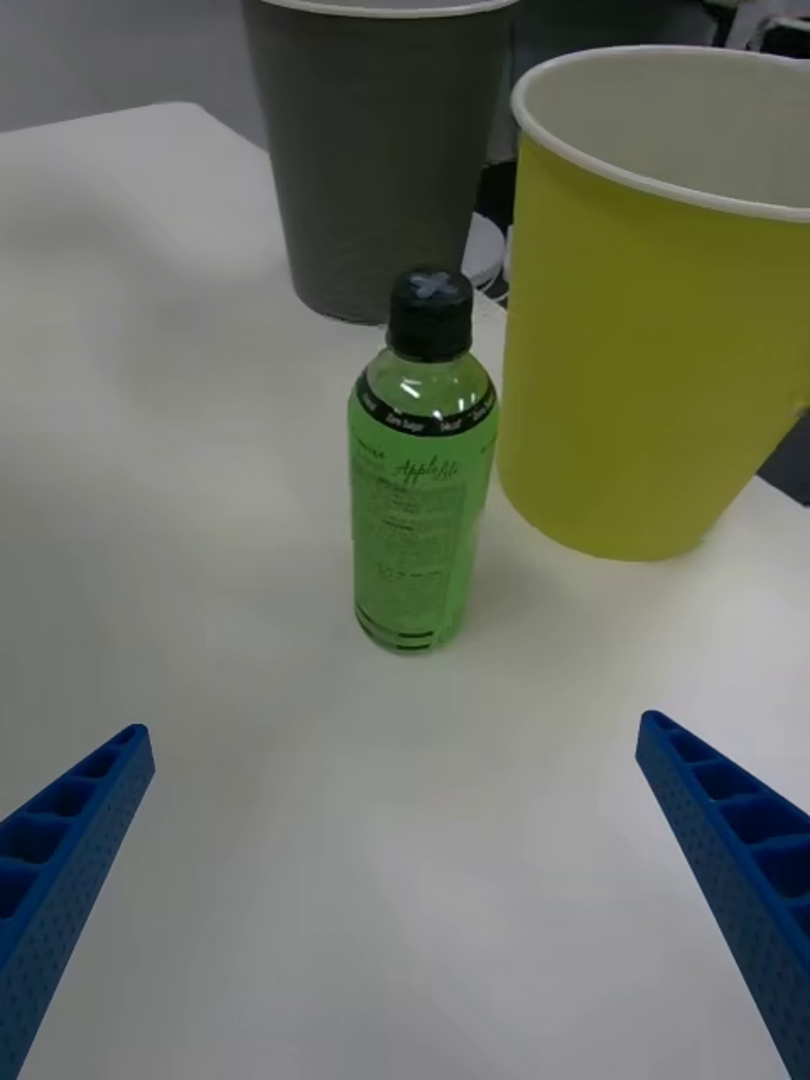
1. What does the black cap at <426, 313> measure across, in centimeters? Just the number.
2.9
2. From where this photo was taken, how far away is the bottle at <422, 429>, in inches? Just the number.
9.9
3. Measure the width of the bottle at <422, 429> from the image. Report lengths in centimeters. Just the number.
5.8
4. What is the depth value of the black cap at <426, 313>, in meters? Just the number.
0.228
